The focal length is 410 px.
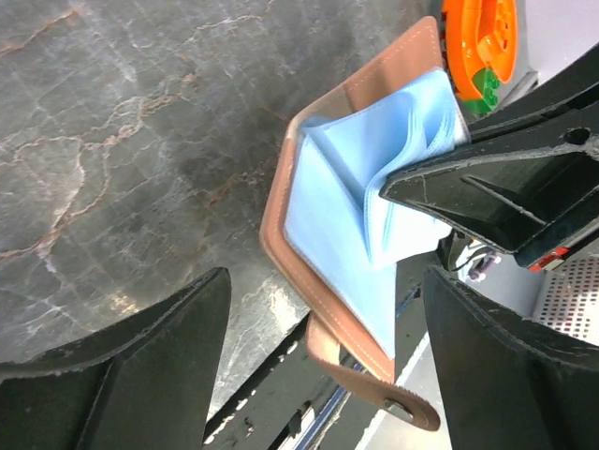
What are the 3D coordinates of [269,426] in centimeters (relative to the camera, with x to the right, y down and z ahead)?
(-1.7, 11.1, 22.5)

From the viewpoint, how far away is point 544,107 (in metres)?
0.165

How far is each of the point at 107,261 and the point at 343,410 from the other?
7.50 inches

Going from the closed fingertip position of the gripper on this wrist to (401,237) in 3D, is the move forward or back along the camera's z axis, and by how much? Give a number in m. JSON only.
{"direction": "forward", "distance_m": 0.046}

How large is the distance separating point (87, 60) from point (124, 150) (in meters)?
0.032

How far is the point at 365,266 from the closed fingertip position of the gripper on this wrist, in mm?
42

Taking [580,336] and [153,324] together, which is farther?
[580,336]

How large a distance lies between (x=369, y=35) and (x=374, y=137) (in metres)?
0.131

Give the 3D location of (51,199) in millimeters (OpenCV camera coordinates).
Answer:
(-82, -9, 140)

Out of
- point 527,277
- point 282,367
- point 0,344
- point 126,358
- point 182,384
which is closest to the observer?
point 126,358

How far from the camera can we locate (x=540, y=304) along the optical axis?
0.681 meters

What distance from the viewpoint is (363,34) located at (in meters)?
0.257

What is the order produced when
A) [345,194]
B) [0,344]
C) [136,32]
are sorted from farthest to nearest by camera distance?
[345,194], [136,32], [0,344]

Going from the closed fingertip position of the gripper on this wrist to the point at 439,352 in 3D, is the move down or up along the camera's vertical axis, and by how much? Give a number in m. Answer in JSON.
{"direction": "down", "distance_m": 0.021}

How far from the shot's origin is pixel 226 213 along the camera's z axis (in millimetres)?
191

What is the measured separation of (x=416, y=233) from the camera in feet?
0.651

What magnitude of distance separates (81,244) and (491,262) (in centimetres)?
44.4

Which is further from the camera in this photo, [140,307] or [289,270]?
[140,307]

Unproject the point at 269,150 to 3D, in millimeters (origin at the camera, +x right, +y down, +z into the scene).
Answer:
(-15, -38, 207)

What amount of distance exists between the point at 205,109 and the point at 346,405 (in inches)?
8.32

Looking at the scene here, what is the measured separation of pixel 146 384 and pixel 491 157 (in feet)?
0.488

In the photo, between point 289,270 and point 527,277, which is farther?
point 527,277

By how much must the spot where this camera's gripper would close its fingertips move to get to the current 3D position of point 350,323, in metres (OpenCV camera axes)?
(0.011, 0.020, 0.009)

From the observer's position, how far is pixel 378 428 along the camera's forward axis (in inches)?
12.28

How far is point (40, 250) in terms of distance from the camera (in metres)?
0.139

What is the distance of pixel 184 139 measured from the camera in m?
0.172

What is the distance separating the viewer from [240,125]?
7.57 inches
